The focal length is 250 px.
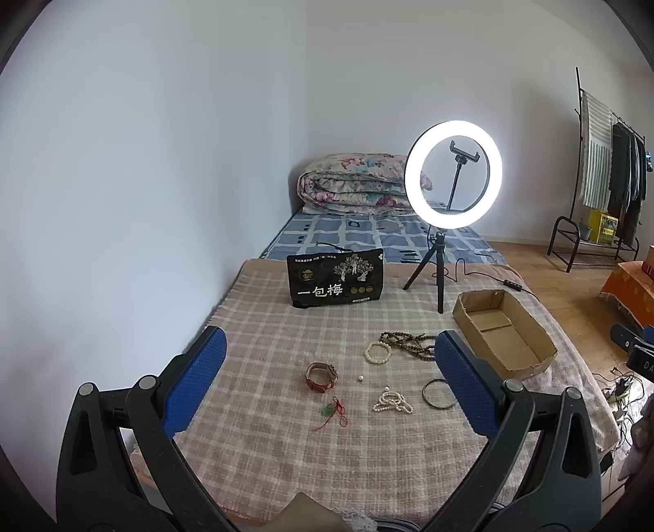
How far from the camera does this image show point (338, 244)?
1035mm

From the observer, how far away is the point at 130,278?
342 millimetres

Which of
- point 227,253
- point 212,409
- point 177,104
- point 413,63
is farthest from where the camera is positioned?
point 413,63

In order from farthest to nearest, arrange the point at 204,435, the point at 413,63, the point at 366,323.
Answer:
the point at 413,63 → the point at 366,323 → the point at 204,435

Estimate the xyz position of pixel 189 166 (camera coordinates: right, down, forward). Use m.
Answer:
(-0.316, -0.209, 0.486)

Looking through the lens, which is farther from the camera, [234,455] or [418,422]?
[418,422]

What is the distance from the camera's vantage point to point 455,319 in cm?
56.5

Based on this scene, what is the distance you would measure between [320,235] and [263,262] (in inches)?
14.64

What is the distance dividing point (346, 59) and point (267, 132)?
1.054 metres

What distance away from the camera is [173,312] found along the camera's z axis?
18.17 inches

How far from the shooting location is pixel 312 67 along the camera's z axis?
142.6cm

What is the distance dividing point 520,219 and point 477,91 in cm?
114.7

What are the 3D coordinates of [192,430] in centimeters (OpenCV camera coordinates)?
(-23.5, 29.8, 31.5)

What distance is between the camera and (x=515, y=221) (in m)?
1.751

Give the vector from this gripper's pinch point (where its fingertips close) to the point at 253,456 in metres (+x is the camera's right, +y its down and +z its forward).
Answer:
(-0.116, 0.273, 0.161)

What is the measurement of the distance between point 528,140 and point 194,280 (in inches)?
94.07

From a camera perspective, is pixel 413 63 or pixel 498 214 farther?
pixel 498 214

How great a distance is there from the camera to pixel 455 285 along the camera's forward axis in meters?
0.710

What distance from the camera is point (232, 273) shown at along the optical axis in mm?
745

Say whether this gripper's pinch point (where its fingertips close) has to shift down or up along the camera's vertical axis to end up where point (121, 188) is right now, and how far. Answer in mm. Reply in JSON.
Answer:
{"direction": "up", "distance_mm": 149}

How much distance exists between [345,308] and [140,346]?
48.4 centimetres

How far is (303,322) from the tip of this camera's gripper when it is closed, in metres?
0.477

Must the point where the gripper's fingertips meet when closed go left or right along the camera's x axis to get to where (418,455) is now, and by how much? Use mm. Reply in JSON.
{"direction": "right", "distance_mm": 141}

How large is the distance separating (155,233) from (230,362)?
0.300 m

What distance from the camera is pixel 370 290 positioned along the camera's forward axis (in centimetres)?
64.5

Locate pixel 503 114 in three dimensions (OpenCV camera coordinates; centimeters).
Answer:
(137.6, -112.1, 137.0)

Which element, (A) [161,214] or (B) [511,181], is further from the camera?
(B) [511,181]
